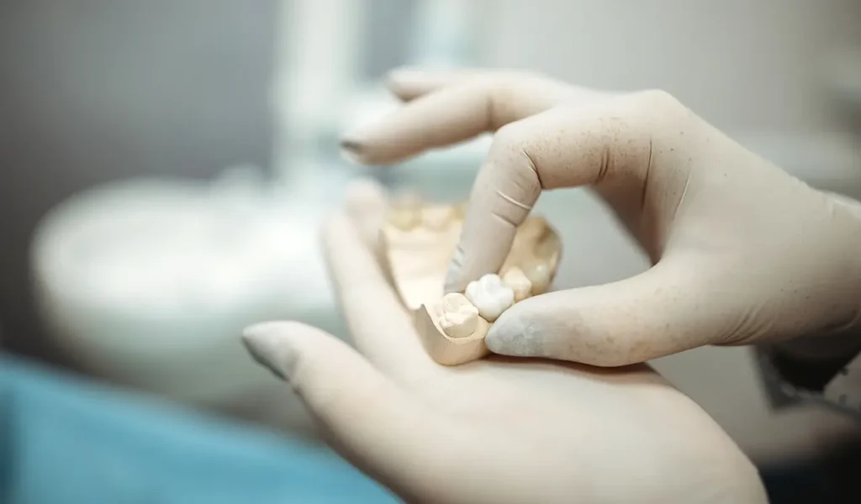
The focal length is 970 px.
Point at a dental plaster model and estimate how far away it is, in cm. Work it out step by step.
Position in the image: (480, 298)
Edges: (381, 257), (544, 291)
Size in pixels = sqrt((544 - 381)^2 + (291 - 257)^2) = 167 px
True size: about 5.4 cm
Distance = focal length * true size / size in pixels = 970 * 5.4 / 167 = 31.4 cm
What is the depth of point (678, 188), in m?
0.280
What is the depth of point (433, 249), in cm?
33.1
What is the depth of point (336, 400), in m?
0.265
